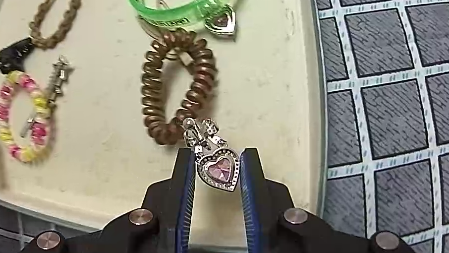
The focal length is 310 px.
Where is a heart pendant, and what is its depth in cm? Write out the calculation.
Pixel: (219, 167)
Edge pixels: (217, 149), (217, 188)
Span in the image = 188 − 149 = 39 px
Real span ≈ 1.7 cm
Depth = focal length × real span ÷ span in the image = 310 × 1.7 ÷ 39 = 13.5 cm
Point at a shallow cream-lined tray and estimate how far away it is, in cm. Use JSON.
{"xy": [100, 165], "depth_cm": 16.9}
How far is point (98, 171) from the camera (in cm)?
16.8
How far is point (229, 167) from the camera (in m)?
0.124
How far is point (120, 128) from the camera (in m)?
0.172
